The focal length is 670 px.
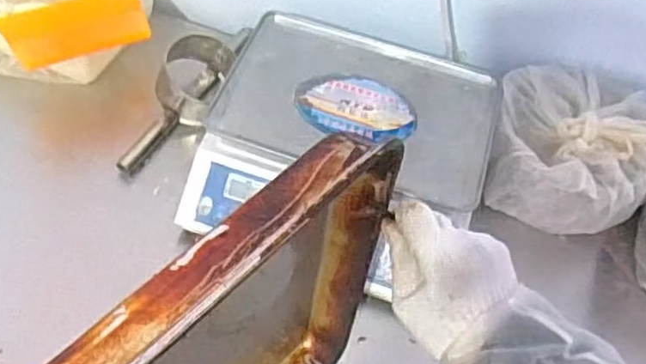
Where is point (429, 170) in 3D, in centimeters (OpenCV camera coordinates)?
(12.6, -1.4, 78.6)

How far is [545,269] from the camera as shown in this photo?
34.99 inches

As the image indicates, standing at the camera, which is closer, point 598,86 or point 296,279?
point 296,279

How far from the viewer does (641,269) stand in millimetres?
858

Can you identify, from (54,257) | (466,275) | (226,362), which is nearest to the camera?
(466,275)

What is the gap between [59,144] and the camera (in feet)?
3.000

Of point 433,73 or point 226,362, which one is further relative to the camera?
point 433,73

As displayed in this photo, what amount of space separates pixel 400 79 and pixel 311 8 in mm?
188

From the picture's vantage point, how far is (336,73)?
2.871ft

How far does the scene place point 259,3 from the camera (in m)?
0.993

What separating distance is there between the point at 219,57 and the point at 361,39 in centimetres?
19.9

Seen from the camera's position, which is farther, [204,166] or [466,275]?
[204,166]

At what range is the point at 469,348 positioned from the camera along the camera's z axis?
480 millimetres

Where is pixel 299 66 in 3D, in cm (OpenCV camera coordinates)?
(-3.1, -15.2, 86.8)

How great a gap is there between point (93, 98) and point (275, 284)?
42.2cm

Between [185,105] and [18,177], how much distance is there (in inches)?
9.33

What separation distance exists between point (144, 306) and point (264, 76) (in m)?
0.528

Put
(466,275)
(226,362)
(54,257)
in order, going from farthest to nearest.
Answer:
(54,257), (226,362), (466,275)

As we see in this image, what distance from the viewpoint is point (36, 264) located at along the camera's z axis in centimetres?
80.4

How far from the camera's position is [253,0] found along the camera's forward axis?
993 mm

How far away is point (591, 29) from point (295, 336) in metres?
0.540

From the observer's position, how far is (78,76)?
95.7 centimetres

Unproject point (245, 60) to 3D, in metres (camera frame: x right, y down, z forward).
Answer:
(-0.102, -0.159, 0.863)
